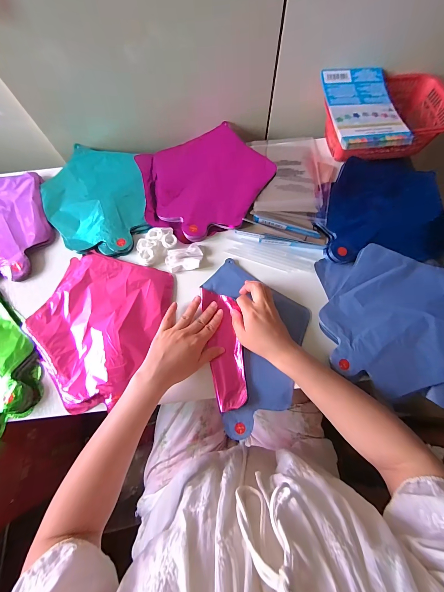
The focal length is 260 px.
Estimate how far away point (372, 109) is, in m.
0.436
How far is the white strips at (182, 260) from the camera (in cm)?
44.7
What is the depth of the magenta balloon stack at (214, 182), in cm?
49.6
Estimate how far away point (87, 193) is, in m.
0.485
